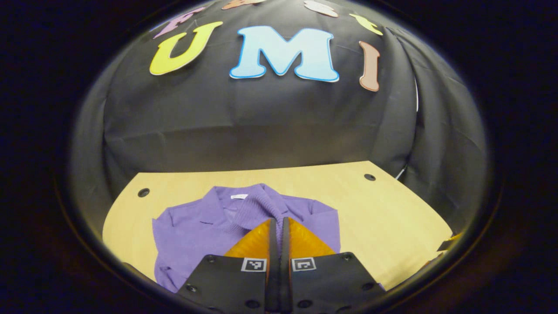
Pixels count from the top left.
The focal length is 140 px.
Measured from the camera, the closer of point [354, 100] and the garment located at [192, 231] is the garment located at [192, 231].
In camera coordinates, point [304, 201] has a depth of 391 mm.
Depth-wise, of point [383, 167] and point [266, 224], the nearer is point [266, 224].
The distance from the camera to point [352, 114] is 517 mm.
